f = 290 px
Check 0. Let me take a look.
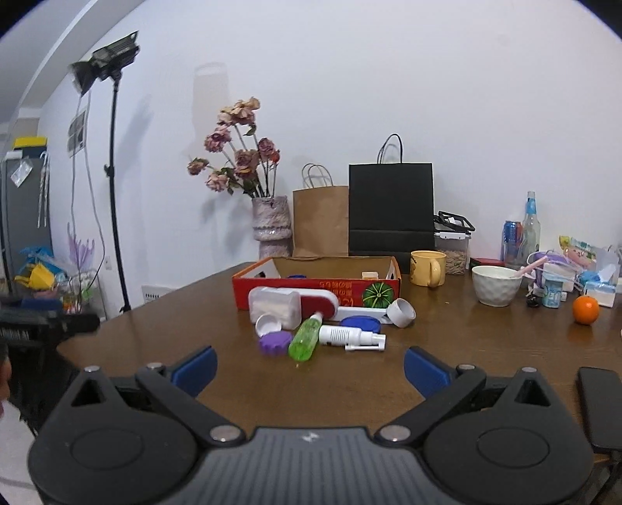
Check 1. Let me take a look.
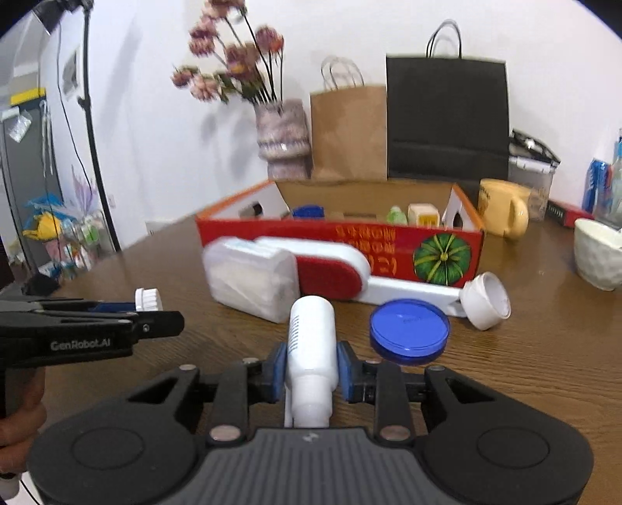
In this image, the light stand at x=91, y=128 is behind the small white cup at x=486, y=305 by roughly 432 millimeters.
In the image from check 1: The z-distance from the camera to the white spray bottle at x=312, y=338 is 136 millimeters.
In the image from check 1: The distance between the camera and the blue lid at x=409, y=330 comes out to 216 millimeters.
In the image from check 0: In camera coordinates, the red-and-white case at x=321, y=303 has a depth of 500 millimeters.
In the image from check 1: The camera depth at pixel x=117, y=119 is 1036 millimeters.
